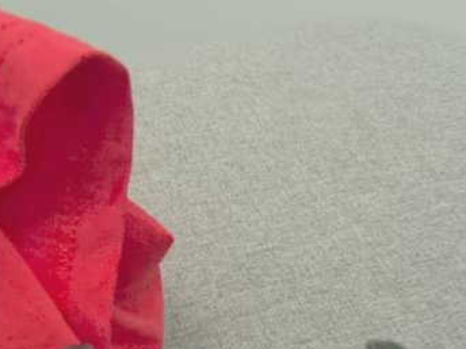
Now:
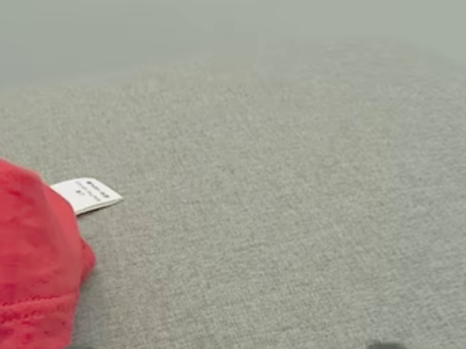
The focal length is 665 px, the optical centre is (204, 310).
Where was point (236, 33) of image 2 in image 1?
[238, 17]
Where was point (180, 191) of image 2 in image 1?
[187, 191]
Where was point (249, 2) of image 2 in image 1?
out of view
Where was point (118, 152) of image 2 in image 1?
hidden
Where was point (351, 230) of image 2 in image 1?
[371, 230]
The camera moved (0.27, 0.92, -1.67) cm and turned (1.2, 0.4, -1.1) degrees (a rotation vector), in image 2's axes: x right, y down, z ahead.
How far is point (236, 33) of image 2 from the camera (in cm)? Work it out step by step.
In image 1: (238, 17)
Lens distortion: small
With the camera's turn undone = (238, 17) rotated by (-1.2, -0.4, 1.1) degrees = (238, 34)
Disparity in x = 238 - 236 = 2 px, too small to triangulate
Depth by eye: about 76.6 cm
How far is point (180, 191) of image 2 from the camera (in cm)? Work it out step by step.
In image 1: (187, 191)
Lens distortion: small
With the camera's turn undone = (187, 191) rotated by (-1.2, -0.4, 1.1) degrees = (185, 205)
Disparity in y = 205 - 191 = 14 px
Pixels from centre = 205 - 310 = -105 px
Depth = (focal length * move down - pixels from centre * move ahead) / disparity = (665 * 0.92 - (-105) * (-1.67)) / 14 = (611.8 - 175.35) / 14 = 436.45 / 14 = 31.2 cm
